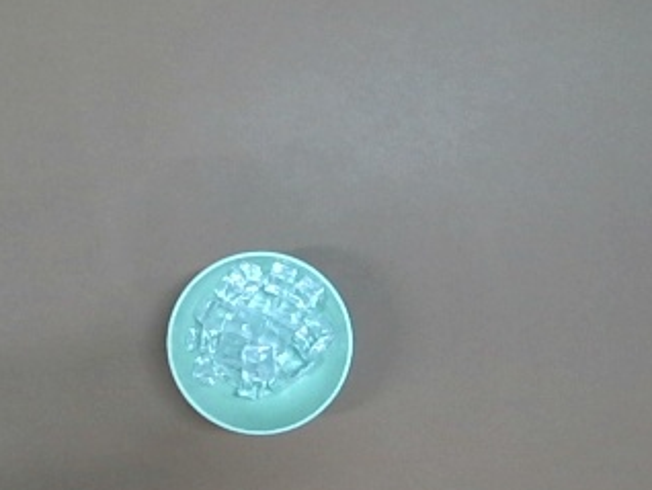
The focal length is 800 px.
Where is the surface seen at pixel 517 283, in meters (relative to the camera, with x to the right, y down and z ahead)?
(0.152, 0.032, 0.637)

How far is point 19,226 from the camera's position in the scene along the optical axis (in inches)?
23.91

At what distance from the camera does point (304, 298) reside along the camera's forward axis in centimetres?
59.0

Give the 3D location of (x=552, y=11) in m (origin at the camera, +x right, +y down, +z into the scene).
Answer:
(0.172, -0.177, 0.633)

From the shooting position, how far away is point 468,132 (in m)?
0.630

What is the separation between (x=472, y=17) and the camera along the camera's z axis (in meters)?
0.628

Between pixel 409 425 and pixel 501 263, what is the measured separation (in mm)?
149

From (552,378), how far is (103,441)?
0.366 meters

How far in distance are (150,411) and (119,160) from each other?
0.197 m

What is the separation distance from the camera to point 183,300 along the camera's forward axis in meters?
0.571

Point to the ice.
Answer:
(263, 335)

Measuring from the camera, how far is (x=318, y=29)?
62.0cm

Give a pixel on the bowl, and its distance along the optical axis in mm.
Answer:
[189, 374], 582 mm

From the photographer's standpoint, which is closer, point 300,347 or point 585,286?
point 300,347

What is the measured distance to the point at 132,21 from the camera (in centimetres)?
61.0

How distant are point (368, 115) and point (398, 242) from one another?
0.330ft

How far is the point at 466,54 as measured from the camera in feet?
2.063
